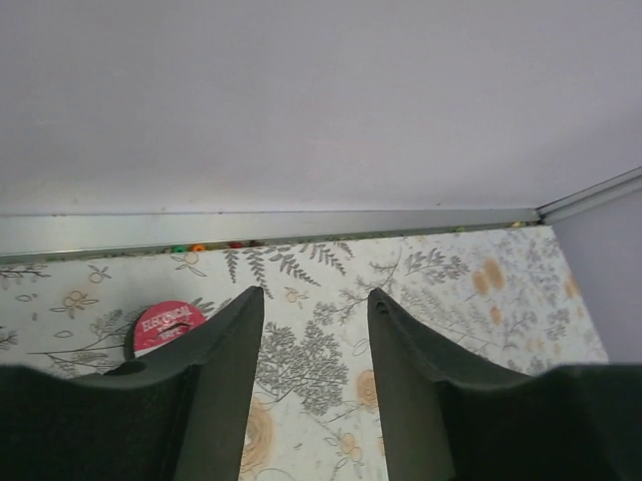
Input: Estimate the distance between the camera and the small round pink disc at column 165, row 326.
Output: 7.8 inches
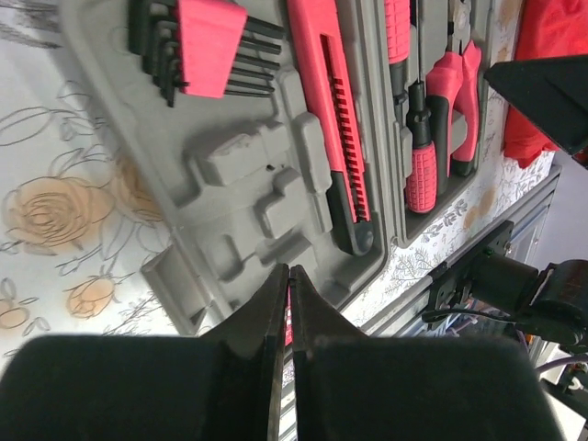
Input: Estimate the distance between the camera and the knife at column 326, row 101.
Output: 6.6 inches
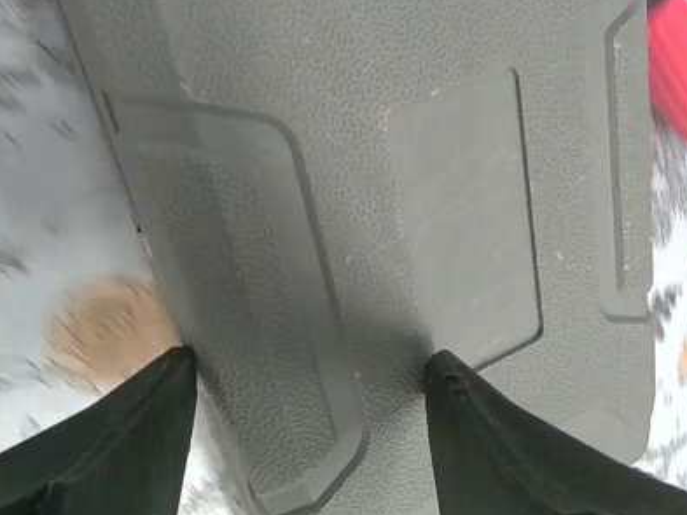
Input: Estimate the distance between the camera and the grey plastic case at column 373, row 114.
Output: 5.0 inches
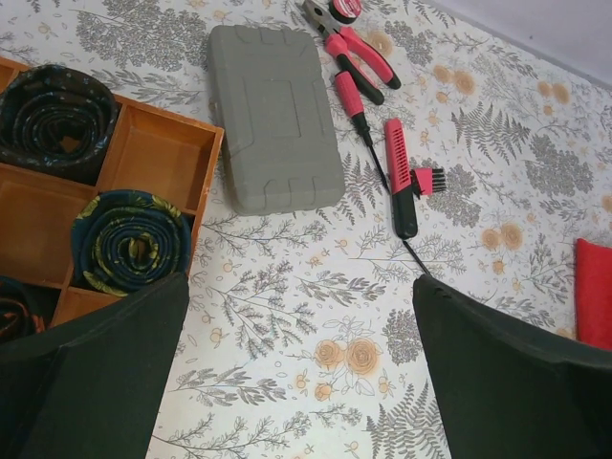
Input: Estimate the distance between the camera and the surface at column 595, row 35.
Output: 23.9 inches
